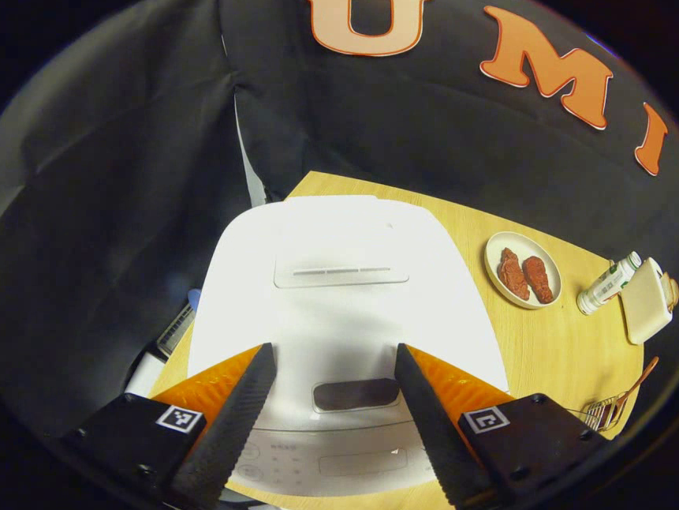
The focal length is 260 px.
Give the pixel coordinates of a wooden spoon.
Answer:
(636,384)

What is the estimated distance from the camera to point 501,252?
459 mm

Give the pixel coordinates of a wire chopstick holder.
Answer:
(602, 413)

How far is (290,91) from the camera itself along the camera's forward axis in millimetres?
601

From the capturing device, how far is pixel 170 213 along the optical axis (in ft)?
1.927

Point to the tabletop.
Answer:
[554, 348]

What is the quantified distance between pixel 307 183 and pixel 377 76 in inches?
14.86

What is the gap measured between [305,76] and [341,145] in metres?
0.273

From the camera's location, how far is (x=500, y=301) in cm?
37.9

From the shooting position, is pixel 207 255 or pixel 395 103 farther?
pixel 207 255

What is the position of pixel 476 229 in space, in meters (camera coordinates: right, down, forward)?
(0.316, -0.067, 0.517)

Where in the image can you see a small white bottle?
[608, 284]

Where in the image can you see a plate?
[522, 270]

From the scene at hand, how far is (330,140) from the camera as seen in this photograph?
2.265 ft

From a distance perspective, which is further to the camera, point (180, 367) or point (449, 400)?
point (180, 367)

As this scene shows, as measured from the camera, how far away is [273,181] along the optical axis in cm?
91.1

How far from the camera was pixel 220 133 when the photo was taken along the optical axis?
0.642 meters

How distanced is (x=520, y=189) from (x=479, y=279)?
1.199 ft

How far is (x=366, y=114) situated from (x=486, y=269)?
52.1 cm

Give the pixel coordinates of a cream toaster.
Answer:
[645,302]

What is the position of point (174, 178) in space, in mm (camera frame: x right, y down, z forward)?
(-448, -241, 553)

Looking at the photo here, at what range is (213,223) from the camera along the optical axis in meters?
0.793

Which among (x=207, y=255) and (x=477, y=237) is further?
(x=207, y=255)
